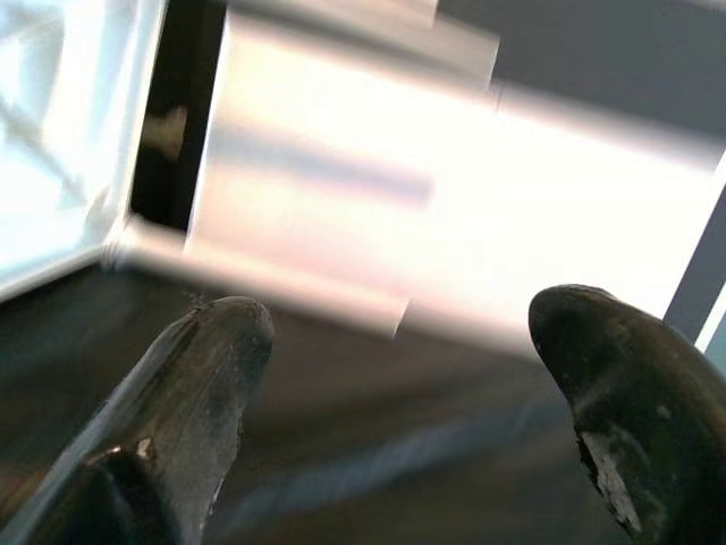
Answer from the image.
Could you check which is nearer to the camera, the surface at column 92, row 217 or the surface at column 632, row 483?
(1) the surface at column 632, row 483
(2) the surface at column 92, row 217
1
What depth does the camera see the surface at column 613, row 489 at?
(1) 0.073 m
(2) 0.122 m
1
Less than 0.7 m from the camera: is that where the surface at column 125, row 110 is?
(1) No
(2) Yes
2
